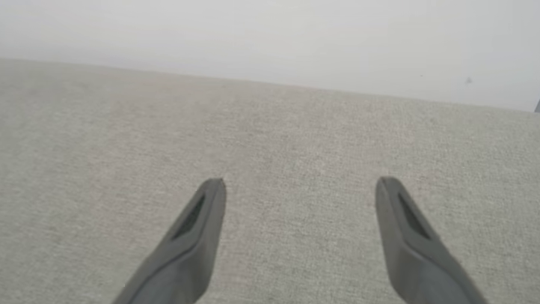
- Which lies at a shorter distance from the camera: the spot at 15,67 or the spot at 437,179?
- The spot at 437,179, by the look of it.
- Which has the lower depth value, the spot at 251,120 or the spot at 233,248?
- It looks like the spot at 233,248 is nearer.
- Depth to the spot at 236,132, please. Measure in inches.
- About 12.5 in from the camera.
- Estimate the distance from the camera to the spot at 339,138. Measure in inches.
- Roughly 12.2 in from the viewpoint.
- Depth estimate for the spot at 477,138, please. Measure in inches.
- Estimated at 12.3 in.
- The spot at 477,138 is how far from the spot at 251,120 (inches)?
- 7.8 in
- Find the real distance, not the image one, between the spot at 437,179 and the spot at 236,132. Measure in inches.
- About 6.5 in, straight-line.
